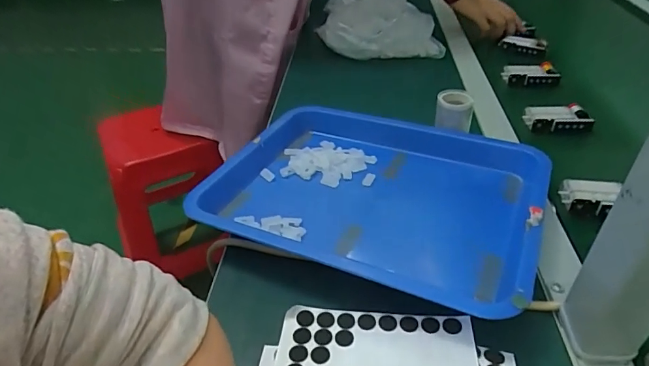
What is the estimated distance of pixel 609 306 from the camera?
304 mm

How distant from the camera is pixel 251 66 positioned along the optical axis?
832 mm

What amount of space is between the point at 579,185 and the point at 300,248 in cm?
30.4

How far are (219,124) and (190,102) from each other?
0.119 m

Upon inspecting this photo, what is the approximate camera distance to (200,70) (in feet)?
3.335

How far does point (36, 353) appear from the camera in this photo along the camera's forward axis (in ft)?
0.716

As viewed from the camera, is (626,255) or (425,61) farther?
(425,61)

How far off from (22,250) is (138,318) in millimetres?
69

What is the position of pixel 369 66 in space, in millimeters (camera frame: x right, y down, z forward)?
(82, -215, 815)

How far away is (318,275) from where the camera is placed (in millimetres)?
409

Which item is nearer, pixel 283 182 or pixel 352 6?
pixel 283 182

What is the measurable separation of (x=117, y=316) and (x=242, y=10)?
2.314 ft

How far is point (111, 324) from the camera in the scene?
23.9 cm

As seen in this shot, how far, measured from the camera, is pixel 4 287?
0.203m

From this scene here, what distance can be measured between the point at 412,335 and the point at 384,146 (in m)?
0.273

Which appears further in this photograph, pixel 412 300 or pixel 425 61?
pixel 425 61

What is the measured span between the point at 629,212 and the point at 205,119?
0.947 m

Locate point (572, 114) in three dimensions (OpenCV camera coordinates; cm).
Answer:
(33.2, -9.2, 59.1)

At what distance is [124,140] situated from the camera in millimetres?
1133

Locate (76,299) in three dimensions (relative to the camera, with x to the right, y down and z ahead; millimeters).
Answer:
(-127, 60, 227)

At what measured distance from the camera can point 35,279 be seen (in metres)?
0.217

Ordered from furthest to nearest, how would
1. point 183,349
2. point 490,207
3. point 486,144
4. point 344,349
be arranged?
point 486,144
point 490,207
point 344,349
point 183,349

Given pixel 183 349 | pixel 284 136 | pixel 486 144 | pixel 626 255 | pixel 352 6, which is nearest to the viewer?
pixel 183 349
